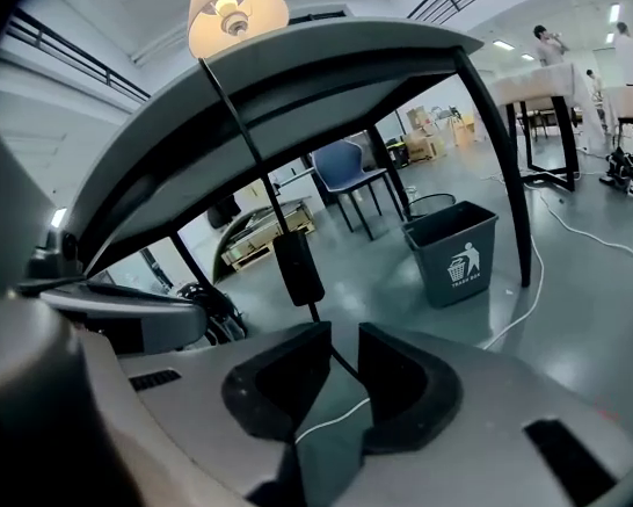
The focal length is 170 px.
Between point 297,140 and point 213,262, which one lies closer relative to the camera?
point 297,140

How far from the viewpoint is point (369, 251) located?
43.36 inches

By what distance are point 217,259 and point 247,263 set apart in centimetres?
47.3

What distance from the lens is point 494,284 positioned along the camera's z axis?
1.425 ft

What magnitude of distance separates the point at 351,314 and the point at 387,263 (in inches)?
13.70

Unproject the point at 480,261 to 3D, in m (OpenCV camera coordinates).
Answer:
(0.482, 0.035, 0.389)

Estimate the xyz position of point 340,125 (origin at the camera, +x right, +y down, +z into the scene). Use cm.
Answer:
(8.6, -52.8, 61.5)

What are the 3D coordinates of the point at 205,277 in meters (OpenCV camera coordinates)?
(-0.583, 0.133, 0.868)

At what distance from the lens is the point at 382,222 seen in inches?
54.10

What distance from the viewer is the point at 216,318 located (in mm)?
826

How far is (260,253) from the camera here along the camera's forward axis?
7.536ft

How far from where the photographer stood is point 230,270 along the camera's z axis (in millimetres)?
2472

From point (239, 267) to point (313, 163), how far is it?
172.7 cm

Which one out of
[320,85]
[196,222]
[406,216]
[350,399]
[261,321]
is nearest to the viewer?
[320,85]

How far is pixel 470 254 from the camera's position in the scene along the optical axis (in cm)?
38.4

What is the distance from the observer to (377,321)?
0.627 metres

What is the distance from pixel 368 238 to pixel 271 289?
844mm

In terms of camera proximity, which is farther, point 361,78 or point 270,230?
point 270,230

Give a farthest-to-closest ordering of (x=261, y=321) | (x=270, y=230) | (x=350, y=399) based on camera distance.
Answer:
(x=270, y=230)
(x=261, y=321)
(x=350, y=399)

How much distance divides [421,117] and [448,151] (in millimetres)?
901

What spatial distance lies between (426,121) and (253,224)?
379.0 cm

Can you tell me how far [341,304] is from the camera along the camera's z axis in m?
0.825
